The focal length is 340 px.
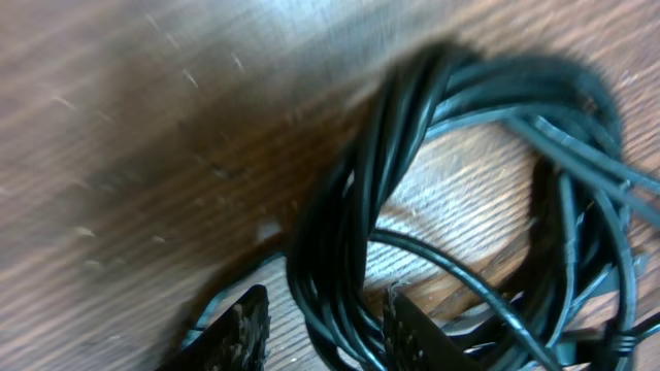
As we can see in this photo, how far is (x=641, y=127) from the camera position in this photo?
0.113m

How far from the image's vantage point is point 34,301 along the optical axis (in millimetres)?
99

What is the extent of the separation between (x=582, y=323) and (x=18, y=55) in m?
0.203

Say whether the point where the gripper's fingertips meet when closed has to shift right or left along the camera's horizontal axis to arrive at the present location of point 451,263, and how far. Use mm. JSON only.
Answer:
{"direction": "right", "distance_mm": 41}

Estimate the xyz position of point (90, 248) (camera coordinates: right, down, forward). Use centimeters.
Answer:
(-7.0, 1.8, 9.7)

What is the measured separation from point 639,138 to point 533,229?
0.046 meters

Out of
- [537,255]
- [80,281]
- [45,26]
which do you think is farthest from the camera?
[537,255]

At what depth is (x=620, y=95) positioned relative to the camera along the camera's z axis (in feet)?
0.353

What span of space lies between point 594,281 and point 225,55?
14.1cm

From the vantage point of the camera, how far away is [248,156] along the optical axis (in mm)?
95

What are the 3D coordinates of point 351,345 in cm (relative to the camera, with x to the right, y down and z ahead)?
(0.6, 5.2, 10.9)

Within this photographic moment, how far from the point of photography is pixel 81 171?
0.295 ft

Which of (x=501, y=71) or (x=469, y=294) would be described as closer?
(x=501, y=71)

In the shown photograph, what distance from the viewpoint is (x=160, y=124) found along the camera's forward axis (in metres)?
0.089

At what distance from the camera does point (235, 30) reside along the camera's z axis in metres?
0.085

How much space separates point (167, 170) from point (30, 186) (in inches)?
1.40

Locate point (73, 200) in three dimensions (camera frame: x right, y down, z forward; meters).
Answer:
(-0.071, 0.004, 0.092)

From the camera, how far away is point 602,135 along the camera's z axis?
10.3cm

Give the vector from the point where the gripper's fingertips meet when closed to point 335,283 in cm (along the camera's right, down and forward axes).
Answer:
(0.2, -0.3, 0.9)

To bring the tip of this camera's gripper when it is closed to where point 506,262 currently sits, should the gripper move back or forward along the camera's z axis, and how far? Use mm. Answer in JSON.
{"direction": "forward", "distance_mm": 27}

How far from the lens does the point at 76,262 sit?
98 mm

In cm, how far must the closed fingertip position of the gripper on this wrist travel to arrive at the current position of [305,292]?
1.2

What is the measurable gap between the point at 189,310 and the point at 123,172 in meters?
0.049

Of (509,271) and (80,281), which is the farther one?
(509,271)

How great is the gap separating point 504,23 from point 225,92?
0.265 feet

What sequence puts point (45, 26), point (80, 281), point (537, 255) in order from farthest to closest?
point (537, 255)
point (80, 281)
point (45, 26)

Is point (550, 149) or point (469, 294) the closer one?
point (550, 149)
